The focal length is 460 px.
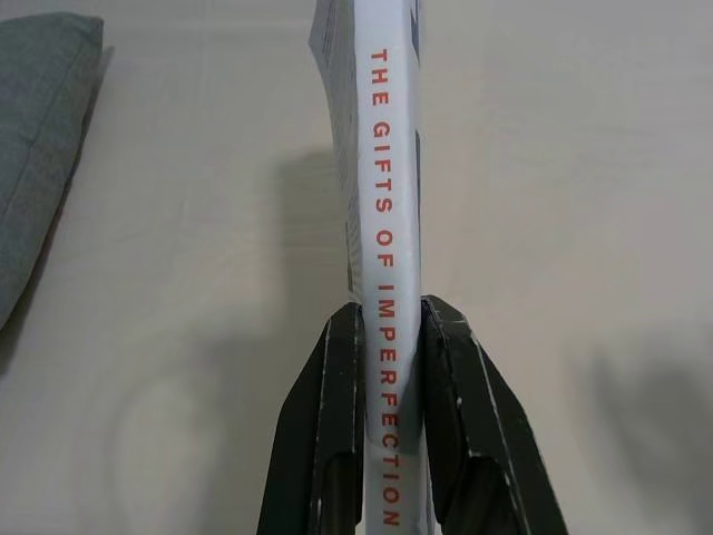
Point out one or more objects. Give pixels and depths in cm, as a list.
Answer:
- white paperback book (388,224): 9.6 cm

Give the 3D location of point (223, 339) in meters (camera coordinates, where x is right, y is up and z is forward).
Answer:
(-0.099, -0.053, 0.331)

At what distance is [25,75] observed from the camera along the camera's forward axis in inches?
16.20

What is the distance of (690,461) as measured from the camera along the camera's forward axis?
26.0cm

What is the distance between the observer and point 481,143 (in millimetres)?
368

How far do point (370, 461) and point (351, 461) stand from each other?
3.0cm

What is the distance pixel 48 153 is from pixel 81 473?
28.4 centimetres

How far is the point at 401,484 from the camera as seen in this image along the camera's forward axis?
0.093 meters

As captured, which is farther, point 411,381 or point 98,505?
point 98,505

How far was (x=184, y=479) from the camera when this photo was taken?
295mm

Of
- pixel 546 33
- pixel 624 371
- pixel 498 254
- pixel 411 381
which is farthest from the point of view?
pixel 546 33

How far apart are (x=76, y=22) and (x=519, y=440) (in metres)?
0.573

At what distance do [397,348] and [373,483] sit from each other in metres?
0.029

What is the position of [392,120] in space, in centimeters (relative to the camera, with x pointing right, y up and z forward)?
(0.8, 3.2, 9.8)

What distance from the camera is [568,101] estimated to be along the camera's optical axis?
1.238ft

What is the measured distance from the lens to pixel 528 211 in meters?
0.337

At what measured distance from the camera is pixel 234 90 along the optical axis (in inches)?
17.35

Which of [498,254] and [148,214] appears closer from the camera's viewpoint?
[498,254]
